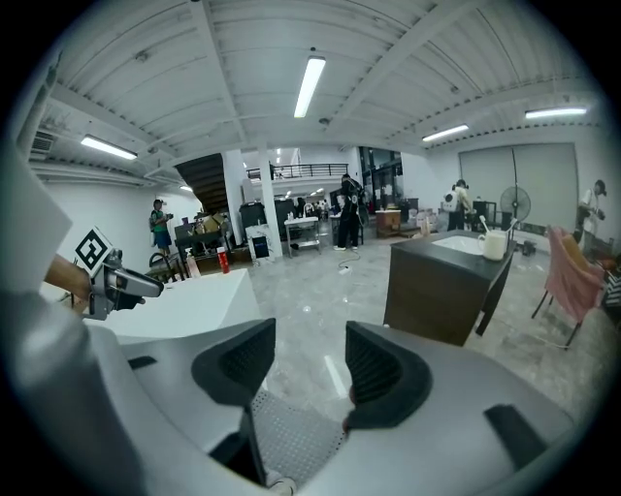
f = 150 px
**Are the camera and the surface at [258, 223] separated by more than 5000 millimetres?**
no

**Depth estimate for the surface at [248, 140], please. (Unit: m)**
2.648 metres or so.

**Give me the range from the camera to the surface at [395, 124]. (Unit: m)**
Around 2.556 metres.

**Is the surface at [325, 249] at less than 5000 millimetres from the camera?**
yes

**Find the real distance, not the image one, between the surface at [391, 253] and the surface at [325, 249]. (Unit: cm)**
The distance is about 285.9 centimetres.

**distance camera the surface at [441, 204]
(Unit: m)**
The surface at [441, 204] sits about 3.649 metres away.

